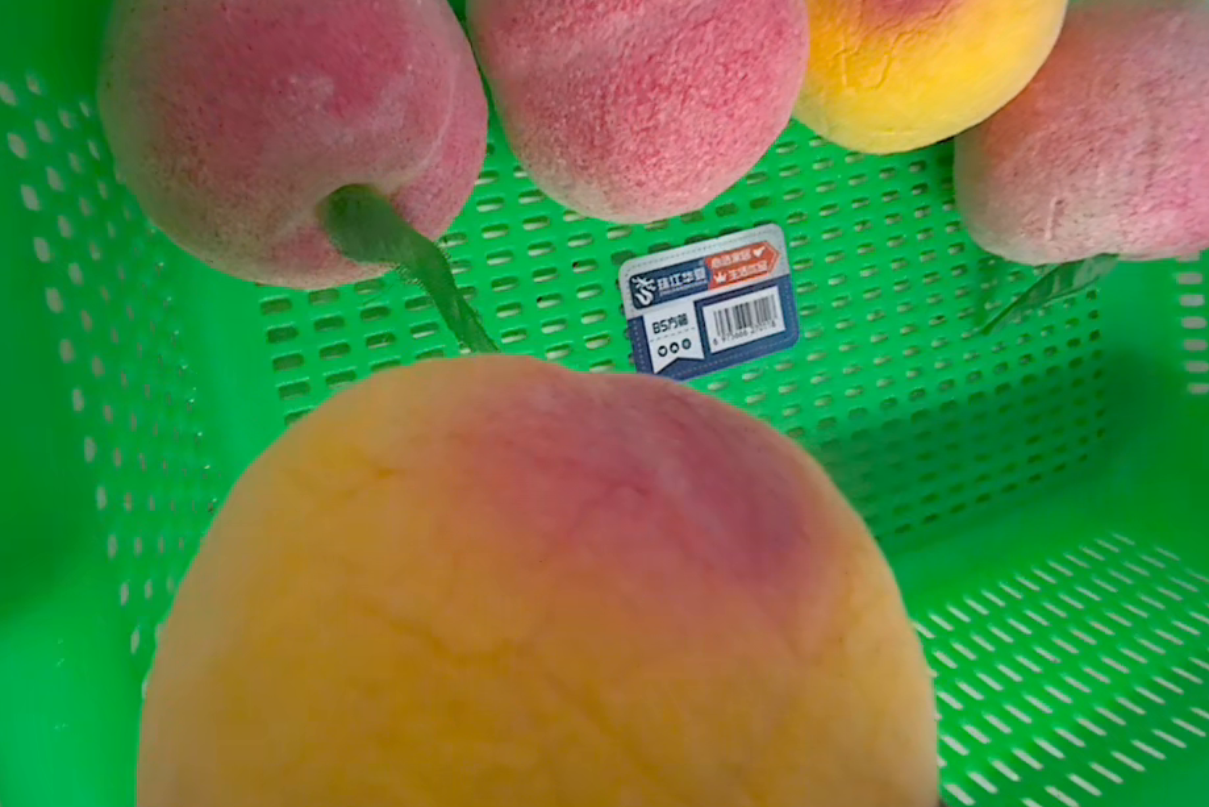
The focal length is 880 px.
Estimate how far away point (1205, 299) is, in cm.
28.7
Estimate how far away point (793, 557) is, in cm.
7.6
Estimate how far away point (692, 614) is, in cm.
7.0
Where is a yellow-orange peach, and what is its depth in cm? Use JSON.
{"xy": [533, 760], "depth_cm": 6.6}
